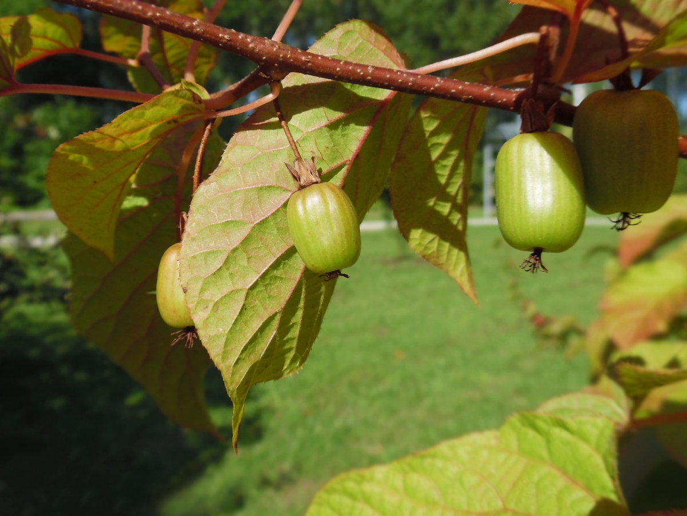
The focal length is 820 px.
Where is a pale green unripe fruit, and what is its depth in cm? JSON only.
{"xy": [626, 149], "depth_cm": 16.6}
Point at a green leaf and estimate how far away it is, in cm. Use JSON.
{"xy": [253, 227], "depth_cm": 17.2}
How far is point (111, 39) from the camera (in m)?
0.244
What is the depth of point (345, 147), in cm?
18.4
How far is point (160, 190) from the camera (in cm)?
22.0
